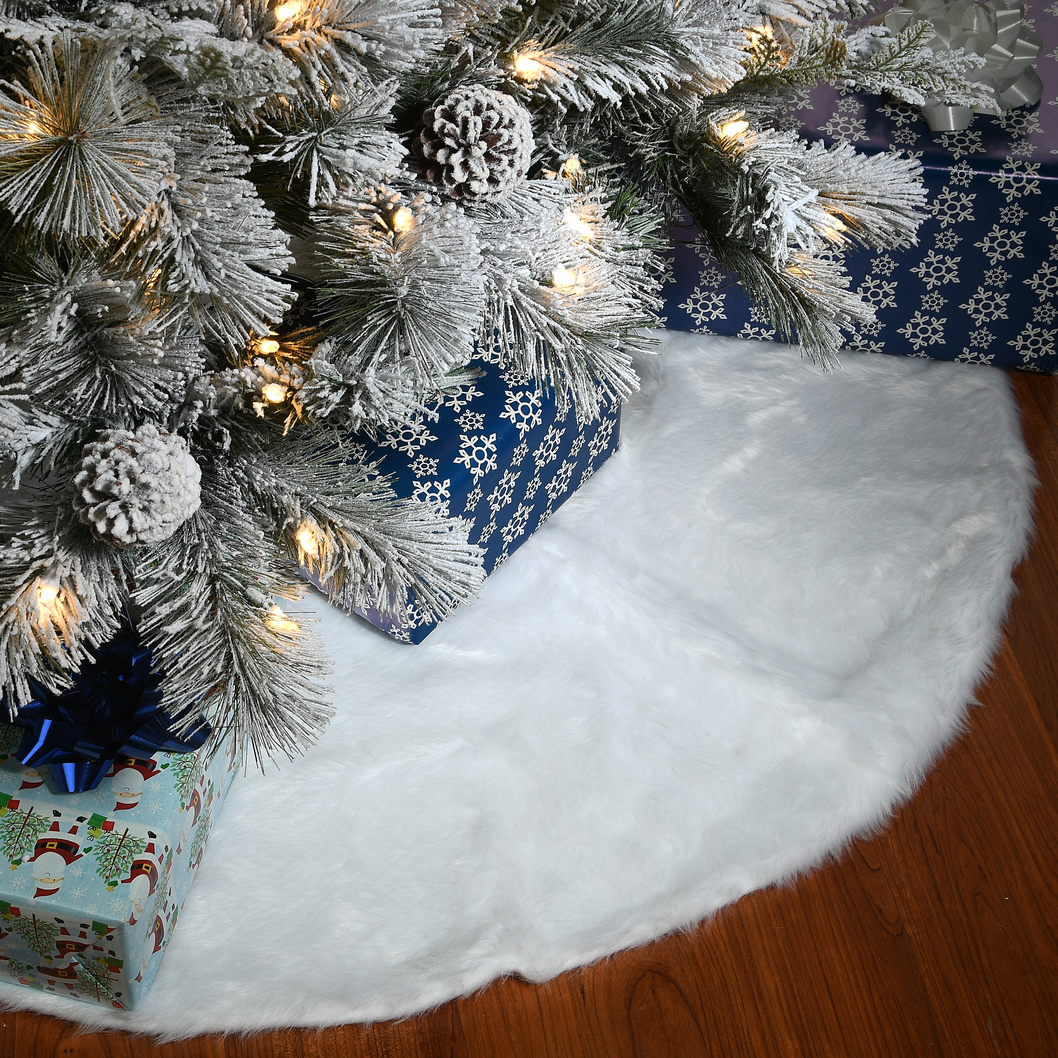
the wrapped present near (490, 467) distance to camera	38.3 inches
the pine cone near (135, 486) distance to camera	28.9 inches
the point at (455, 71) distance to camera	32.6 inches
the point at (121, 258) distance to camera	28.2 inches
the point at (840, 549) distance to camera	43.9 inches
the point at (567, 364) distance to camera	32.4 inches
